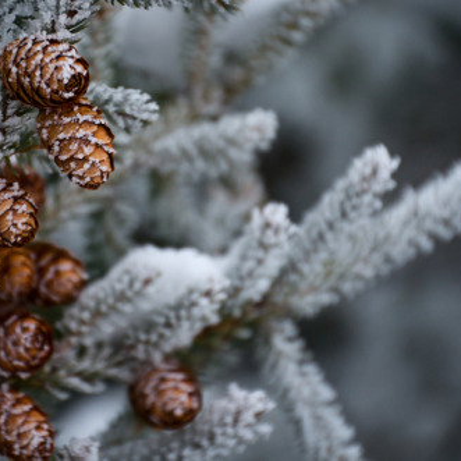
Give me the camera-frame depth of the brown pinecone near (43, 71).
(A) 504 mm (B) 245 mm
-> B
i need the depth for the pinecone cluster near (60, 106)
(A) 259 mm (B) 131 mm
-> A
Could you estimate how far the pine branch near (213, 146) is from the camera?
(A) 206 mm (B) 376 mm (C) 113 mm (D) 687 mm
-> B
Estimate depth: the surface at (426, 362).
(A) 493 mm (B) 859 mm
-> A
